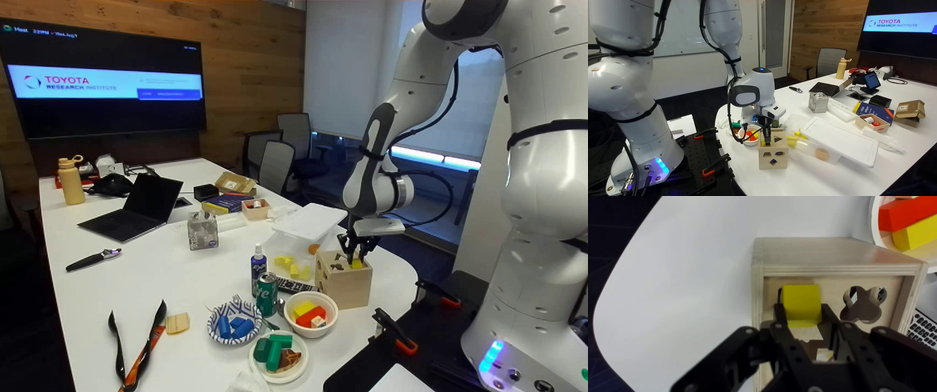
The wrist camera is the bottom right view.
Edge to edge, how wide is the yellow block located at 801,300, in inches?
1.2 inches

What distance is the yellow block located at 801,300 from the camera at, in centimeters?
16.0 centimeters

